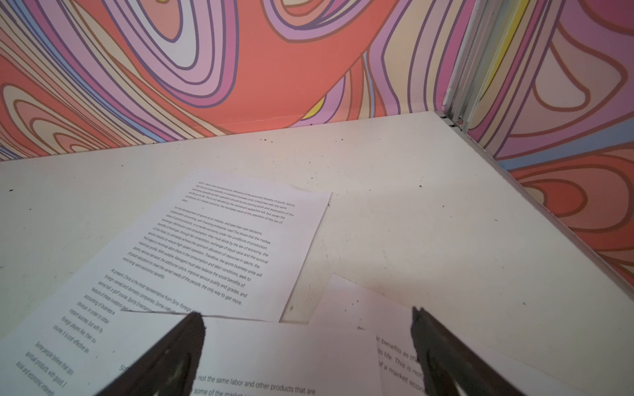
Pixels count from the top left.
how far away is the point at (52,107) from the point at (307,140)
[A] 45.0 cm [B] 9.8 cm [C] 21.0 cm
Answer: A
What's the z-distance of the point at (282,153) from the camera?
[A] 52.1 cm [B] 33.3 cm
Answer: B
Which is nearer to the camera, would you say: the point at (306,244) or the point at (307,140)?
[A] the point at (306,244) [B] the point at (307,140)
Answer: A
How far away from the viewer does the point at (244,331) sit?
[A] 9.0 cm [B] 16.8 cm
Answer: B
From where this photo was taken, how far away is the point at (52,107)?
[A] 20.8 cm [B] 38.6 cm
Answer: B
